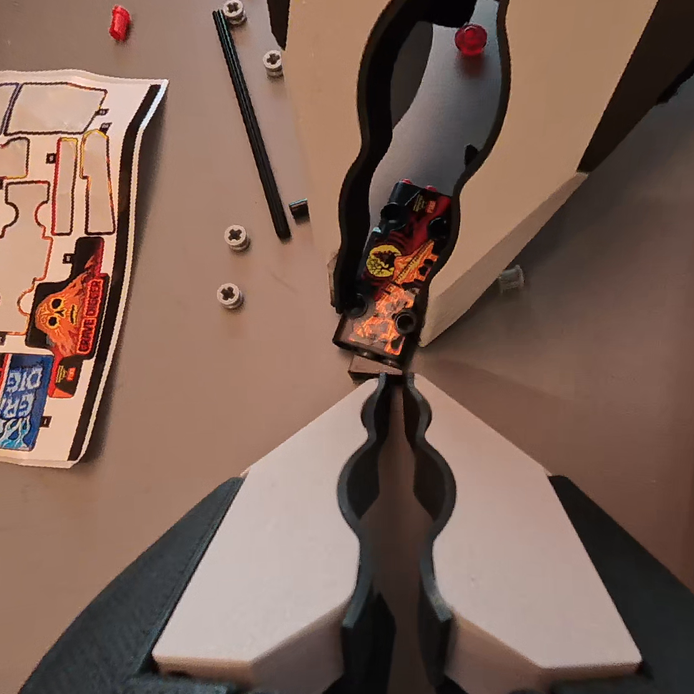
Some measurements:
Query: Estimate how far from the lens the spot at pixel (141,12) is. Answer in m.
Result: Approx. 0.226 meters
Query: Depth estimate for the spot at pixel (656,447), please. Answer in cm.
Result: Approx. 13.4 centimeters
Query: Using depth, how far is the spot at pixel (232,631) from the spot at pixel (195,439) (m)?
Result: Approx. 0.101 meters
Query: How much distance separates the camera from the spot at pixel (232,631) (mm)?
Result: Approx. 64 millimeters
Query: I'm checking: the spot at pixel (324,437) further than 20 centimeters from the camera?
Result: No
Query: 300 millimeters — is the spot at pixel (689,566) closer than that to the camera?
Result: Yes
